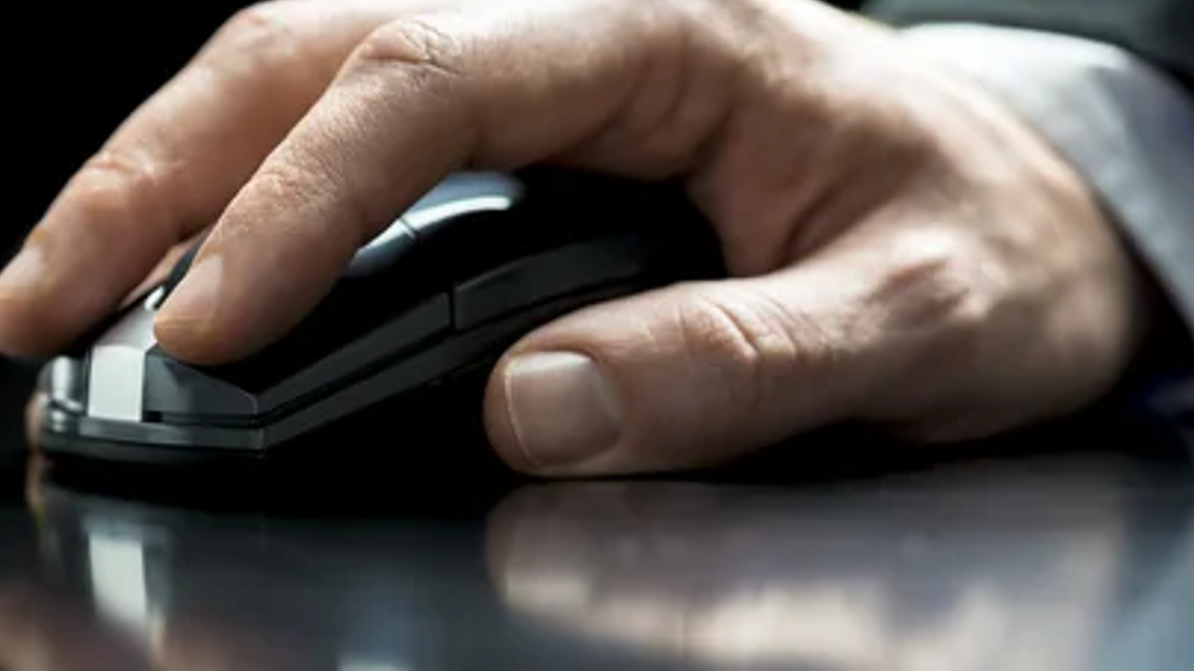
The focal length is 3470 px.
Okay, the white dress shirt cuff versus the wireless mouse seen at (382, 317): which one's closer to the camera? The wireless mouse.
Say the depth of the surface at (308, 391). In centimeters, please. 46.1 cm.
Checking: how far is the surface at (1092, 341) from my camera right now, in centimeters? 51.7 cm.
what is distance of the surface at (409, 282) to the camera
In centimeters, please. 47.1 cm.
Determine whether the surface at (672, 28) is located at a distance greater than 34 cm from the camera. Yes.
